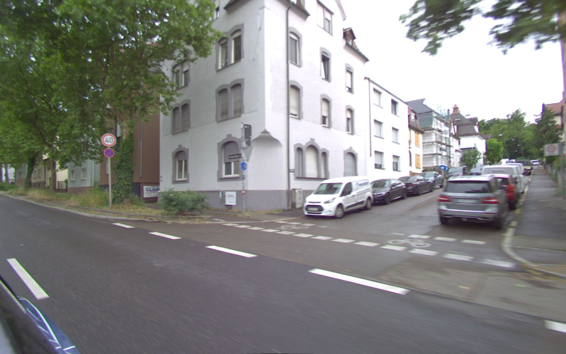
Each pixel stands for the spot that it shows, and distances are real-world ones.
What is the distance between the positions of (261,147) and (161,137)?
10647 millimetres

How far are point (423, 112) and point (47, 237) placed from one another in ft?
179

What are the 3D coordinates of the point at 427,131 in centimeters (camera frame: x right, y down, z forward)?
(2493, -726, 4922)

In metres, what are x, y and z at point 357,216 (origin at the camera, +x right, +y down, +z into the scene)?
(3.78, 1.87, 14.14)

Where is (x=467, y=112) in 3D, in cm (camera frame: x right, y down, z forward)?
(1732, -562, 2700)

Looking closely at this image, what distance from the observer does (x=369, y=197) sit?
52.4 feet

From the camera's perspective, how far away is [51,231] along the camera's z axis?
31.2 feet

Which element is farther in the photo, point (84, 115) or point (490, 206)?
point (84, 115)

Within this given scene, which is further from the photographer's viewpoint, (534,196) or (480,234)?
(534,196)

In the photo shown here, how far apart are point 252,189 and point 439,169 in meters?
42.0

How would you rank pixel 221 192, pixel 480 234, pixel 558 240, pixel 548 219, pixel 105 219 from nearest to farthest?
pixel 558 240 → pixel 480 234 → pixel 548 219 → pixel 105 219 → pixel 221 192

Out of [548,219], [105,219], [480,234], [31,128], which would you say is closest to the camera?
[480,234]

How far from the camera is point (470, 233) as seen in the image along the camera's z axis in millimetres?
9584

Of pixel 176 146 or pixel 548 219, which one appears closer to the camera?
pixel 548 219

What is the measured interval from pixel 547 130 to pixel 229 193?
6507cm

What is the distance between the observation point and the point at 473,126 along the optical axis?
73234mm

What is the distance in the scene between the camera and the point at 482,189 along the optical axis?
9.62m

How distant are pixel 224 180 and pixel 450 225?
39.3 feet

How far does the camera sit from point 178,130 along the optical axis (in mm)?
22055

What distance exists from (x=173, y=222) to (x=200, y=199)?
1.66 m

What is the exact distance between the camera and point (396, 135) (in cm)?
3043

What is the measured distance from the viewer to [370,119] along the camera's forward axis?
24934 millimetres

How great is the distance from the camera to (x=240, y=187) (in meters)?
16.8
